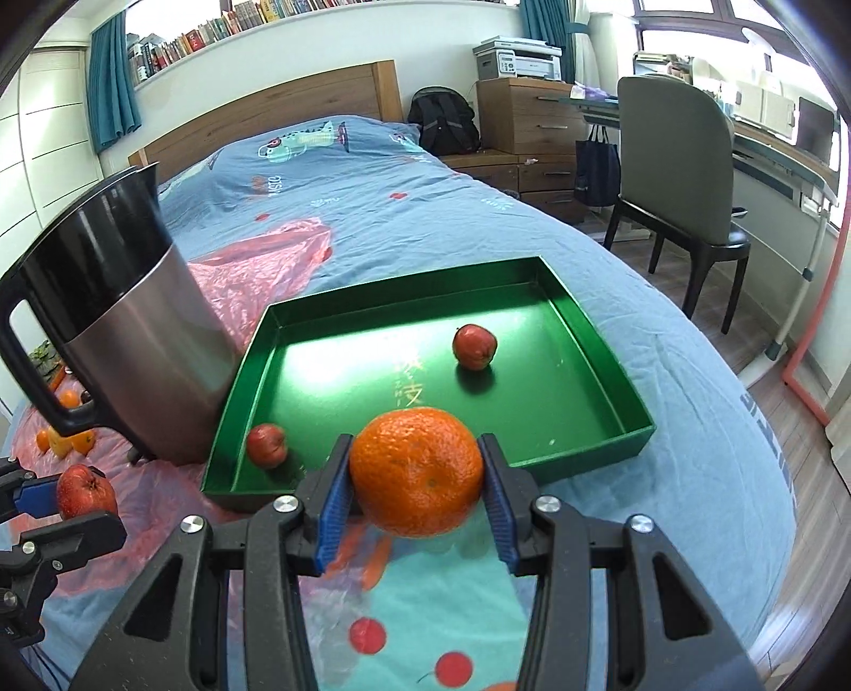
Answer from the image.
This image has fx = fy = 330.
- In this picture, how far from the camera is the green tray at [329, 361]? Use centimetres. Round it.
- about 29 cm
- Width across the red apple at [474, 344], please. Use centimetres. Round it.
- about 3 cm
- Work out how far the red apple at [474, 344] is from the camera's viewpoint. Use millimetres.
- about 240 mm
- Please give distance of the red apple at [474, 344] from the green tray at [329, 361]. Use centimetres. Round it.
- about 13 cm
